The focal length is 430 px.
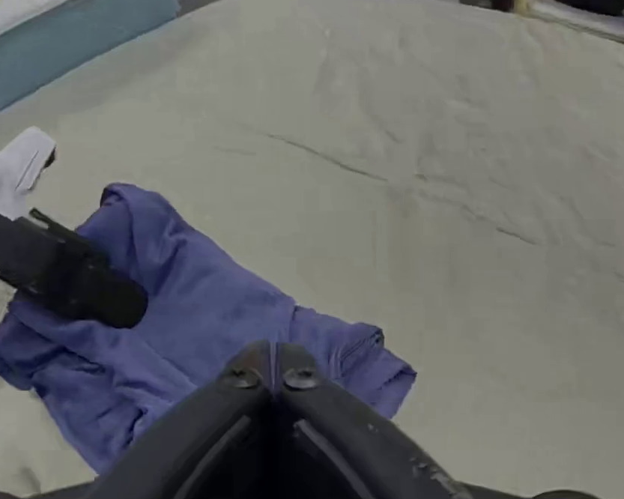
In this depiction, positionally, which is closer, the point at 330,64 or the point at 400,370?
the point at 400,370

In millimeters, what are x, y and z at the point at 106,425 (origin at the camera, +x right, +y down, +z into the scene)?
(-128, 120, 244)

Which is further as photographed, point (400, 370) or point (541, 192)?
point (541, 192)

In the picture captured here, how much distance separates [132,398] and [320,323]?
5.26 inches

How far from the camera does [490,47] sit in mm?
665

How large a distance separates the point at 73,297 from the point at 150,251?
73 mm

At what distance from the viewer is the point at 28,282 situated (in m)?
0.211

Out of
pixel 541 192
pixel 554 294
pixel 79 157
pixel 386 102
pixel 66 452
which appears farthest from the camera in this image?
pixel 386 102

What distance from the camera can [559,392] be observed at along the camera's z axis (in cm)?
27.8

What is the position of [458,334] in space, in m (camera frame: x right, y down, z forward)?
(0.113, 0.069, 0.318)

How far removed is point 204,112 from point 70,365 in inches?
15.18

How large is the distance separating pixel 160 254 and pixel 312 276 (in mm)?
128

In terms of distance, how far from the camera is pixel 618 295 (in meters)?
0.323

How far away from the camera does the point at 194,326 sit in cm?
28.4

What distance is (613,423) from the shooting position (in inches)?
9.96

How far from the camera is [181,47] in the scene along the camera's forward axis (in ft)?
2.278

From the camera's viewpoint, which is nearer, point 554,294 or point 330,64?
point 554,294

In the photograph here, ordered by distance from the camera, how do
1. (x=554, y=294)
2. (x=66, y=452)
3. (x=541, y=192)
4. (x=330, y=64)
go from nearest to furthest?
(x=66, y=452) → (x=554, y=294) → (x=541, y=192) → (x=330, y=64)

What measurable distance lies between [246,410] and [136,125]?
530mm

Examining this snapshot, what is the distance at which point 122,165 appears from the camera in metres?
0.464

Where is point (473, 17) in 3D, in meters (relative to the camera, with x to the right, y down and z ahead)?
(0.362, -0.482, 0.781)

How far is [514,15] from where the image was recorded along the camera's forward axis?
795mm

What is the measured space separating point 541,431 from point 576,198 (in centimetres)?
26.2
